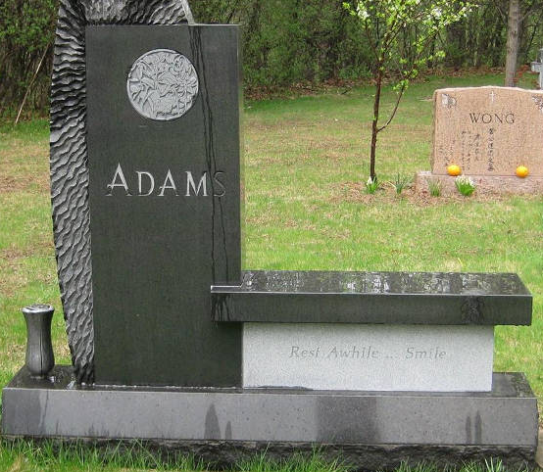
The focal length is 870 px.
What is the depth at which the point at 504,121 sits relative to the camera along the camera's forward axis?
10771 mm

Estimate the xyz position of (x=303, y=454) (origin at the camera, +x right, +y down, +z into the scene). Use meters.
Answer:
(0.15, 1.00, 3.99)

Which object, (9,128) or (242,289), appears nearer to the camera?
(242,289)

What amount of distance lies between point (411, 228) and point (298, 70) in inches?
705

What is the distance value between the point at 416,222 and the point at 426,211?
63cm

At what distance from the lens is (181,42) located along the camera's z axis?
12.9 feet

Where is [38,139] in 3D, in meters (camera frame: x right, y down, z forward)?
(-4.70, -1.95, 17.62)

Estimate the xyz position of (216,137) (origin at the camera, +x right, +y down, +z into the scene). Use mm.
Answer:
(-252, -448, 3965)

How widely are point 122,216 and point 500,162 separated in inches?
307

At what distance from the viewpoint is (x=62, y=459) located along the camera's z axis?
3.95 meters

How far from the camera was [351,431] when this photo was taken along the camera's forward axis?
399 centimetres

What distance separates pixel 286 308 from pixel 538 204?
7119 millimetres

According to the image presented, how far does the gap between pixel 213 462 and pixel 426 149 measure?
12.0 metres

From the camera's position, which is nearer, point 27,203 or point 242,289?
point 242,289

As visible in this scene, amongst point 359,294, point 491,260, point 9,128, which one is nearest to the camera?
point 359,294

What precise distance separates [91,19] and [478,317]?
7.29 ft

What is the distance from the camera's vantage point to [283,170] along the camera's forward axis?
13042 mm

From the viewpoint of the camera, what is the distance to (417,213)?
9.88 m

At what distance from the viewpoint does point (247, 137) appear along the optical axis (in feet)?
57.6

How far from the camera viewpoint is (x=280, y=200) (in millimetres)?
10709

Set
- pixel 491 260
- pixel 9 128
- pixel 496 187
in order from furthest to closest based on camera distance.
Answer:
pixel 9 128 > pixel 496 187 > pixel 491 260

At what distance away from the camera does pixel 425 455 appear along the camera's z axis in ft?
13.0

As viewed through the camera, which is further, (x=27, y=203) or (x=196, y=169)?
(x=27, y=203)
